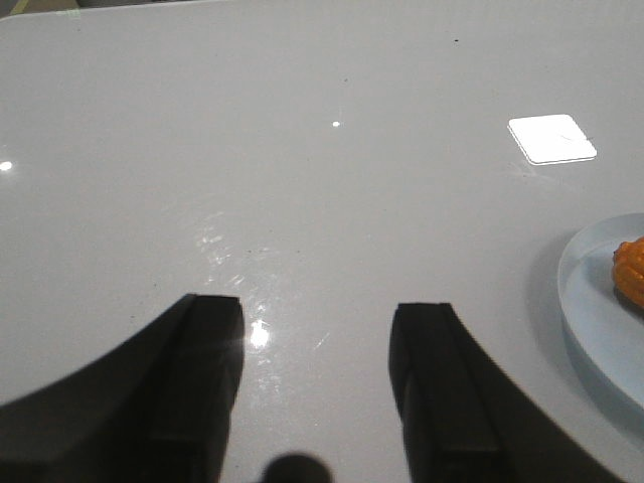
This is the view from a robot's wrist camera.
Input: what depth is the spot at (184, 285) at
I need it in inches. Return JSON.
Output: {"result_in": 15.0}
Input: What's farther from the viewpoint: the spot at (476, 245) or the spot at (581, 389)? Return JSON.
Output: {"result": "spot at (476, 245)"}
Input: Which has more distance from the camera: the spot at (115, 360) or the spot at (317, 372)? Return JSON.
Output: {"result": "spot at (317, 372)"}
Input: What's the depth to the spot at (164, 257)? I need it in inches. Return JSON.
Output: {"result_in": 15.7}
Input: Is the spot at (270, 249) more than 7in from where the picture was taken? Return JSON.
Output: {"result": true}
